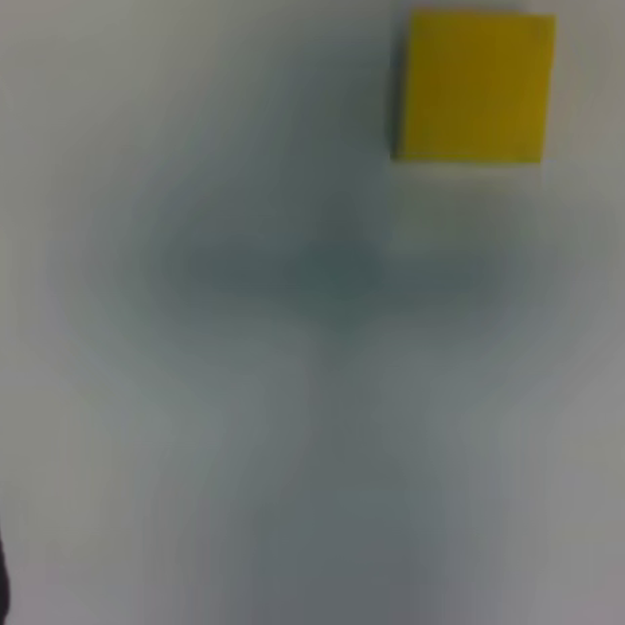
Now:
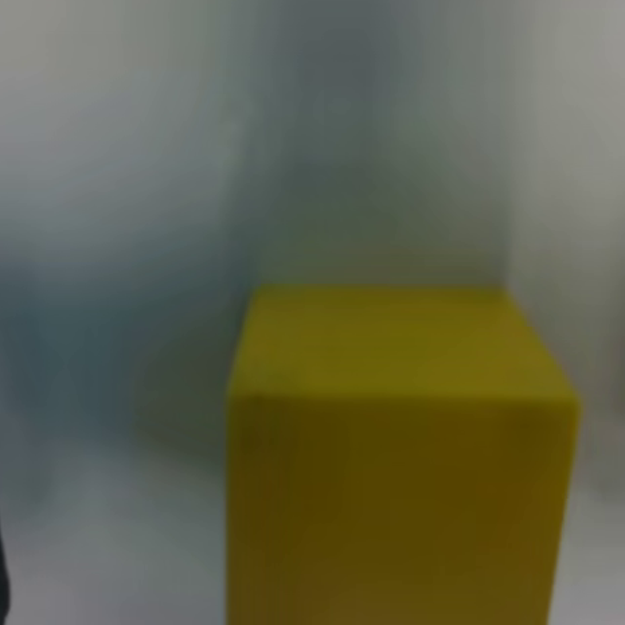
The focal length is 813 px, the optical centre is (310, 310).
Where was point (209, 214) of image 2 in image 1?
[379, 19]
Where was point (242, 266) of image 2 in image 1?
[394, 47]
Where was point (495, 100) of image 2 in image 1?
out of view
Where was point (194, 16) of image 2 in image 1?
out of view
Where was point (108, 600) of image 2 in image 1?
[307, 242]
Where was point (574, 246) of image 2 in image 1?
[563, 40]
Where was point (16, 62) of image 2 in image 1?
out of view
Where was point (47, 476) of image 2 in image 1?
[282, 164]
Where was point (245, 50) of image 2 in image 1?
out of view
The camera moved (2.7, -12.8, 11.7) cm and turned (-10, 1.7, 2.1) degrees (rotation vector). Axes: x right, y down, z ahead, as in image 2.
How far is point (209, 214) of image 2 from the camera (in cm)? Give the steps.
Match in image 1: (379, 19)
Lens distortion: small
Without the rotation = (379, 19) rotated by (10, -1.7, -2.1) degrees = (345, -155)
Disparity in y = -155 - 214 = -369 px
Pixels from centre = -155 - 310 = -465 px
Depth = (focal length · move down - pixels from centre · move ahead) / disparity = (813 · (-12.8) - (-465) · 11.7) / (-369) = (-10406.4 - (-5440.5)) / (-369) = -4965.9 / (-369) = 13.5 cm
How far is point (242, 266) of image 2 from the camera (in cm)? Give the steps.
Match in image 1: (394, 47)
Lens distortion: small
Without the rotation = (394, 47) rotated by (10, -1.7, -2.1) degrees = (362, -123)
Disparity in y = -123 - 266 = -389 px
Pixels from centre = -123 - 310 = -433 px
Depth = (focal length · move down - pixels from centre · move ahead) / disparity = (813 · (-12.8) - (-433) · 11.7) / (-389) = (-10406.4 - (-5066.1)) / (-389) = -5340.3 / (-389) = 13.7 cm
